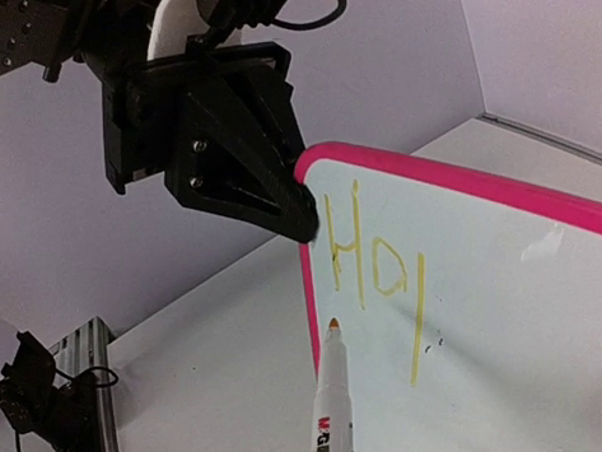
<question>How far is the marker at <330, 413> located from the surface at <37, 332>?</question>
<answer>The distance is about 0.652 meters.</answer>
<question>Measure the surface at <535, 9> to the surface at <38, 102>, straight line.</question>
<answer>~0.669 meters</answer>
<question>how far away is the surface at <37, 332> from the camera in this shot</question>
<answer>That's 0.588 meters.</answer>
<question>From the camera's viewpoint, is the marker at <330, 413> closer in than the surface at <260, 52>?</question>
<answer>yes</answer>
<question>Let me know the depth of the surface at <535, 9>.</question>
<answer>It's 0.503 meters away.</answer>
<question>Which is nearer to the camera, would you say: the surface at <38, 102> or the surface at <479, 89>?</question>
<answer>The surface at <38, 102> is nearer the lens.</answer>
<question>Compute the depth of the surface at <467, 219> in camera coordinates.</question>
<answer>Close to 0.112 meters.</answer>
